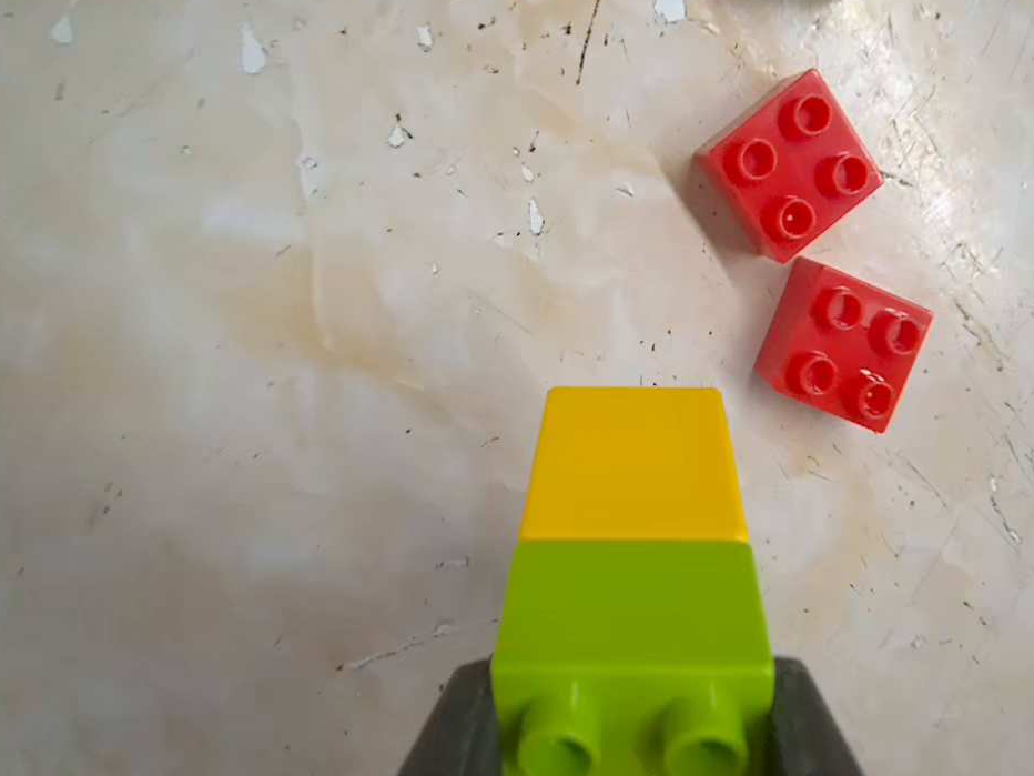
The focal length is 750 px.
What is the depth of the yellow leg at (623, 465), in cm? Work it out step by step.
Physical size: about 3.1 cm
Opposite edges: (533, 466), (735, 465)
Apparent size = sqrt((735 - 533)^2 + (466 - 465)^2) = 202 px
Depth = focal length * physical size / apparent size = 750 * 3.1 / 202 = 11.5 cm
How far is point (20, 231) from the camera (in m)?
0.18
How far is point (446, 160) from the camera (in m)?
0.19
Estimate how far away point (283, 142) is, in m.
0.18
